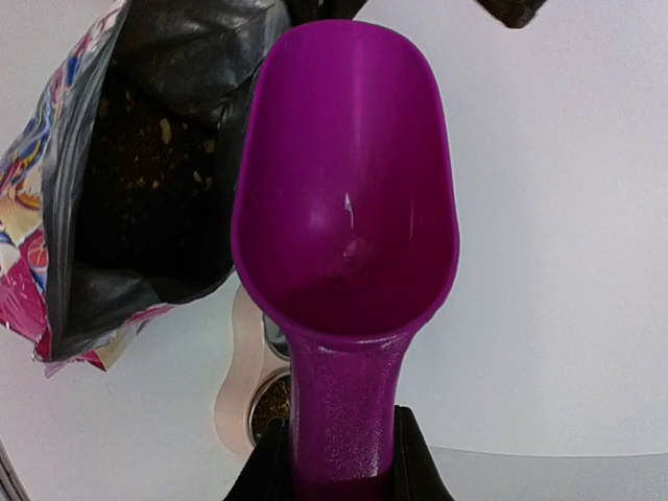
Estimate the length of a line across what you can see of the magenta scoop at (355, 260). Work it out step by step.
Actual span ~ 5.2 cm
Opposite edges: (235, 260), (456, 260)
Span in the image = 456 - 235 = 221 px
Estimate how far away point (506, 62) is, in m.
0.564
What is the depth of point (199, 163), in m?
0.356
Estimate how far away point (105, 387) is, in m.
0.343
